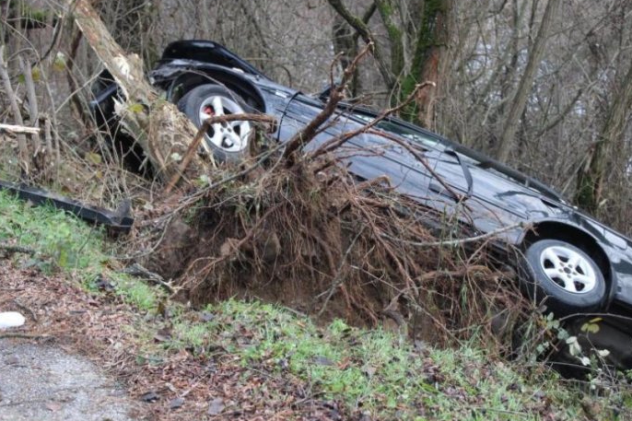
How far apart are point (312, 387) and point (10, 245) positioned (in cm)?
254

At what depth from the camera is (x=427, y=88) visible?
1048cm

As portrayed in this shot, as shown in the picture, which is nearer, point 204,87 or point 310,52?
point 204,87

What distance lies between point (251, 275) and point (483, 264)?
185 cm

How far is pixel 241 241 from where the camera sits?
5.95m

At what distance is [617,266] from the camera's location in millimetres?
6576

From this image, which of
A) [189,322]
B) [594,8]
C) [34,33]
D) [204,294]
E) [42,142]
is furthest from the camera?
[594,8]

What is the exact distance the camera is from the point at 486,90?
13234mm

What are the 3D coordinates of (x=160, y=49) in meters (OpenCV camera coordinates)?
(-2.38, -2.47, 11.91)

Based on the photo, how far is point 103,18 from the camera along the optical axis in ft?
35.5

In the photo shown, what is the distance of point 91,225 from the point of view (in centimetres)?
648

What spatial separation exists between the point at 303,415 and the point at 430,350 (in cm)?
137

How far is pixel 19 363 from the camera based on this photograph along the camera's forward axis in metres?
4.17

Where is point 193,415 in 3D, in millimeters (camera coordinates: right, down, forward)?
(-612, 1022, 3892)

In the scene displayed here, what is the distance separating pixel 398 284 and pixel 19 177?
3520 mm

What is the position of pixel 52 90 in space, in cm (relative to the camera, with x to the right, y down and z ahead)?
(-297, -135, 878)

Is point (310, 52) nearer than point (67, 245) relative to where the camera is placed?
No

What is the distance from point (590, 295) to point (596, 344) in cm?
54

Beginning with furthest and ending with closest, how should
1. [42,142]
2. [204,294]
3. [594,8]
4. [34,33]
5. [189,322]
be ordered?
[594,8] > [34,33] > [42,142] > [204,294] > [189,322]

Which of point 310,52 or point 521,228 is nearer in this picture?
point 521,228

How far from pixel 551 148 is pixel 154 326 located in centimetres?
1007

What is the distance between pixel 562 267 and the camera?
632 cm

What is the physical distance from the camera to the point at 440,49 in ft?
35.0
